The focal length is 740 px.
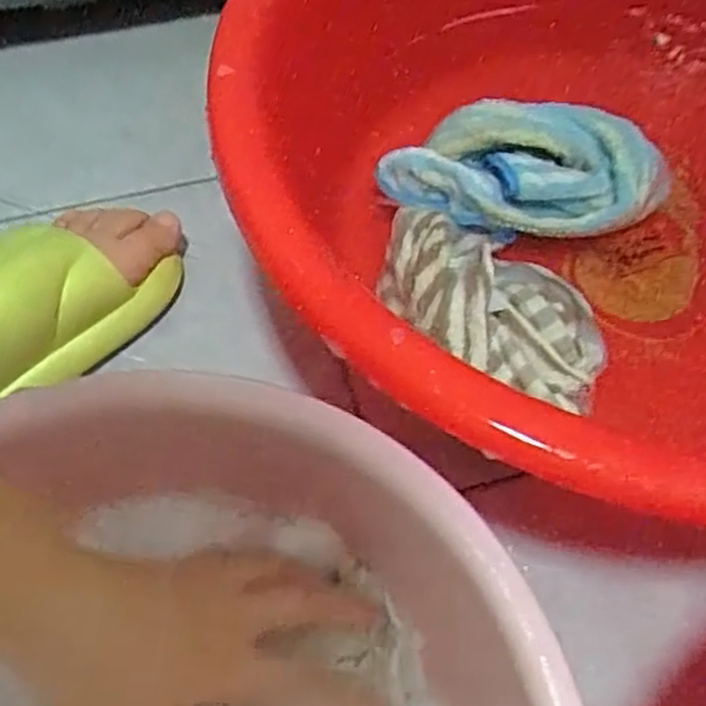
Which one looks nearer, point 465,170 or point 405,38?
point 465,170

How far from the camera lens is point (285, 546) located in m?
0.37

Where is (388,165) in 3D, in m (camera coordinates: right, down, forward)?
(0.024, -0.129, 0.506)

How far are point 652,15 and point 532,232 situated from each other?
0.746ft

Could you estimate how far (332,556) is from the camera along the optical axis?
1.219 ft

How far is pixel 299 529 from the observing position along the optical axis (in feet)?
1.21

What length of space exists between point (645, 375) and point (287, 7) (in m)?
0.36

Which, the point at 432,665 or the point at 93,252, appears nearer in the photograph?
the point at 432,665

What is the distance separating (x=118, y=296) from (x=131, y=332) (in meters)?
0.03

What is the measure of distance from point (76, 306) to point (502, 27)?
1.246 feet

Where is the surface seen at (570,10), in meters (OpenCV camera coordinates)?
(0.163, -0.256, 0.553)

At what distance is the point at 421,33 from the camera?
0.57m

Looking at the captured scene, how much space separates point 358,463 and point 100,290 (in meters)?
0.24

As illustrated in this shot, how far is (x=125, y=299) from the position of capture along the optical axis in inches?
19.35

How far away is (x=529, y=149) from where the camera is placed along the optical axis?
485mm

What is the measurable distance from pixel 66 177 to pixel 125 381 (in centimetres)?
36.4

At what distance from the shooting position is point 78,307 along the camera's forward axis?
0.48m

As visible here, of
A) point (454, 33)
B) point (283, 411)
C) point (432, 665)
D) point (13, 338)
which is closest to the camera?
point (283, 411)

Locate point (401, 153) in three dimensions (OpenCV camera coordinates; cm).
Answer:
(3.3, -13.6, 50.2)

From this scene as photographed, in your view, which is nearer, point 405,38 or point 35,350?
point 35,350

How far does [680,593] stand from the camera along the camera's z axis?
0.43 m

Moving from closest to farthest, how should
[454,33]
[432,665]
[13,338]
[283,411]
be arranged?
1. [283,411]
2. [432,665]
3. [13,338]
4. [454,33]

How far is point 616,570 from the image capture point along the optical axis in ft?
1.45
